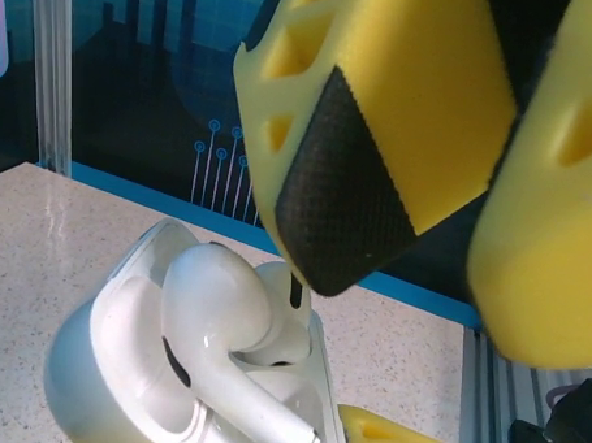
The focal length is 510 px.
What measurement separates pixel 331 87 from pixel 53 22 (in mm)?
806

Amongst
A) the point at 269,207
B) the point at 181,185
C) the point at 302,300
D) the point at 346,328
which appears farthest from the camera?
the point at 181,185

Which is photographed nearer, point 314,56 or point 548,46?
point 314,56

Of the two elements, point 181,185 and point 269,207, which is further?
point 181,185

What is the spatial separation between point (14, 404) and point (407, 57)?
46.2 centimetres

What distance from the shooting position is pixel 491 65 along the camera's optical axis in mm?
86

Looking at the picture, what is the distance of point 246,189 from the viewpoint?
2.528ft

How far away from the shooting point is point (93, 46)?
0.751m

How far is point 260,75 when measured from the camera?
2.94 inches

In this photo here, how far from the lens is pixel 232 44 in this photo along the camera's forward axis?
69.2cm

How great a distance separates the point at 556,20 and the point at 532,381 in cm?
60.1

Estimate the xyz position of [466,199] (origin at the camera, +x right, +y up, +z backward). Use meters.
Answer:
(0.028, 0.004, -0.086)

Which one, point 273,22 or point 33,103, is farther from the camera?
point 33,103

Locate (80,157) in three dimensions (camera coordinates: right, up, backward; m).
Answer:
(-0.369, 0.109, -0.844)

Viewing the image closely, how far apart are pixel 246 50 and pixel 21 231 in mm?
644

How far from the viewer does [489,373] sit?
606mm

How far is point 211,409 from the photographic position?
0.063 meters

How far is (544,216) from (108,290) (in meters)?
0.049

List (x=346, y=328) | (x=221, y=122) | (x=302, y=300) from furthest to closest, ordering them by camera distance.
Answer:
(x=221, y=122), (x=346, y=328), (x=302, y=300)

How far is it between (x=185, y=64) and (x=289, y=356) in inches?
27.87

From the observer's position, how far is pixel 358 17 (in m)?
0.065

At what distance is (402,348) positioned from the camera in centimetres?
60.1

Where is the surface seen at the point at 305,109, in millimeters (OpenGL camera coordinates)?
(1, 14, -63)
